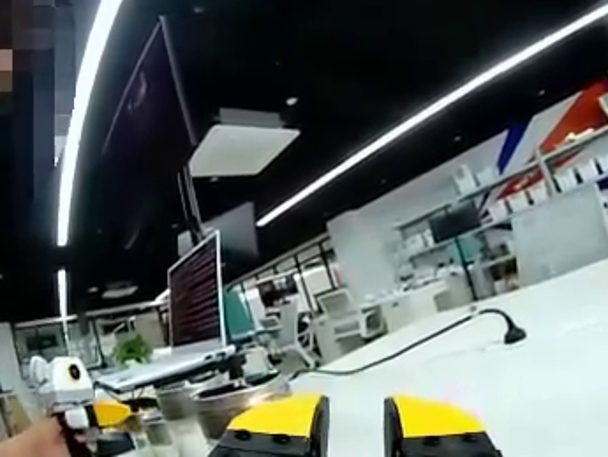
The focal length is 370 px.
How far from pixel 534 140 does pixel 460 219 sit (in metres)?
1.95

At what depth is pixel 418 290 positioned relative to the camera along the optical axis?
345.7 centimetres

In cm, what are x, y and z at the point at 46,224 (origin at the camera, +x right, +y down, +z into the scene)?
(-330.6, -4.2, 391.0)

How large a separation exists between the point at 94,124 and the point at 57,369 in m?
3.29

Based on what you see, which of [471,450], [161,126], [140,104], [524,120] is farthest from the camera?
[524,120]

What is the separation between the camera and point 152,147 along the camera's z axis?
794 mm

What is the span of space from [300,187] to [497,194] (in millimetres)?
2837

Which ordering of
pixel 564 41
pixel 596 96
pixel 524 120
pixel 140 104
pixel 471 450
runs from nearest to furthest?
pixel 471 450 → pixel 140 104 → pixel 564 41 → pixel 596 96 → pixel 524 120

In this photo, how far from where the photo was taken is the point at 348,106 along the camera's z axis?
12.932 feet

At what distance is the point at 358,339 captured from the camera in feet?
12.36

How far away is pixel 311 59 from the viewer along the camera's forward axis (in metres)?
3.08

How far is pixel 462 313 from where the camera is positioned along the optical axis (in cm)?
99.2

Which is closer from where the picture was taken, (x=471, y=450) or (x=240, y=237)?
(x=471, y=450)

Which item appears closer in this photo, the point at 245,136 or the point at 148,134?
the point at 148,134

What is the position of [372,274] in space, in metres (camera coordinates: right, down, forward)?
(0.993, 0.669, 5.321)

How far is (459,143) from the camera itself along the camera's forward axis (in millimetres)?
5201

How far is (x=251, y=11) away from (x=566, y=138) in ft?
13.95

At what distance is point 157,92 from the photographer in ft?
2.44

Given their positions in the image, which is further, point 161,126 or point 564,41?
point 564,41

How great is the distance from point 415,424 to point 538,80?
5301 millimetres

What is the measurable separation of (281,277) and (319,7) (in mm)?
3983

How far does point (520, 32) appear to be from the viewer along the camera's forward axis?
305.2cm

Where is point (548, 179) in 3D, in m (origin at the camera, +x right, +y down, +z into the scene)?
(3.236, -0.673, 4.147)
